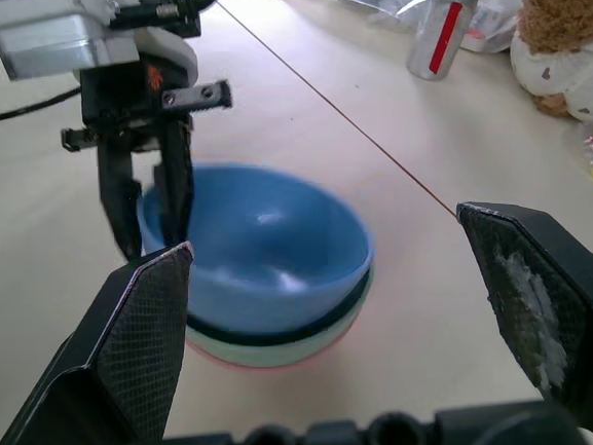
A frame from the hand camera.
<question>Which is further into the scene, the spot at 402,144 or the green bowl at 320,337?</question>
<answer>The spot at 402,144</answer>
<question>Let me know the depth of the pink bowl at 273,362. No need to be exact.</question>
<answer>~21 centimetres</answer>
<question>How far are the spot at 479,240 and the spot at 35,49 from each other? No need to be exact.</question>
<answer>~14 centimetres</answer>
<question>What is the depth value of the spot at 479,240? No need to be exact.</question>
<answer>~9 centimetres</answer>
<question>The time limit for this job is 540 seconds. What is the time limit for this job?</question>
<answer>540 seconds</answer>
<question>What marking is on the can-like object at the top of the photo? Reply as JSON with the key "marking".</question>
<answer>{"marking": "red stripe"}</answer>
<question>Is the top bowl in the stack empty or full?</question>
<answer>Empty</answer>
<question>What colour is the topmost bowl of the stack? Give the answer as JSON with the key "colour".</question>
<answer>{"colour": "blue"}</answer>
